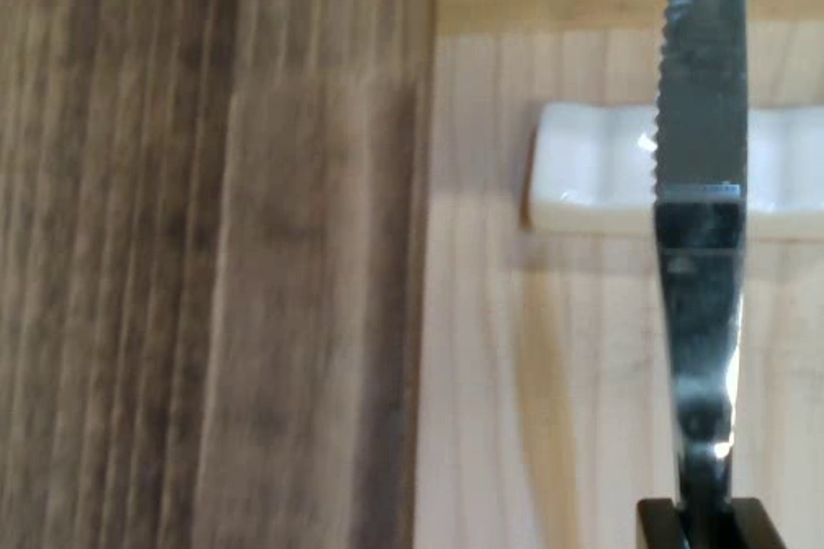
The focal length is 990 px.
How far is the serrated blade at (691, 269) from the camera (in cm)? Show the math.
Actual size ≈ 1.2 cm
Edges: (661, 269), (741, 271)
Size in the image = sqrt((741 - 661)^2 + (271 - 269)^2) = 80 px
Depth = focal length * actual size / size in the image = 990 * 1.2 / 80 = 14.8 cm
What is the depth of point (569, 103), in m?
0.35
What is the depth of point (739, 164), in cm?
15.1
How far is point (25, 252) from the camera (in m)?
0.25
